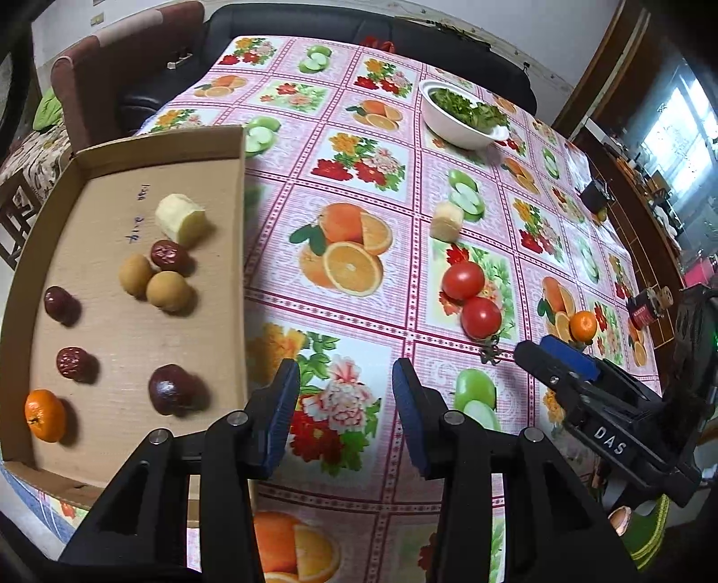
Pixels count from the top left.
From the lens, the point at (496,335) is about 208mm away.
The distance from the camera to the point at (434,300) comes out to 212mm.
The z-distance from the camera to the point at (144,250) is 171mm.
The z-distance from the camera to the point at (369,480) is 141mm.
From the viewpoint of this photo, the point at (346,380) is 170mm away.
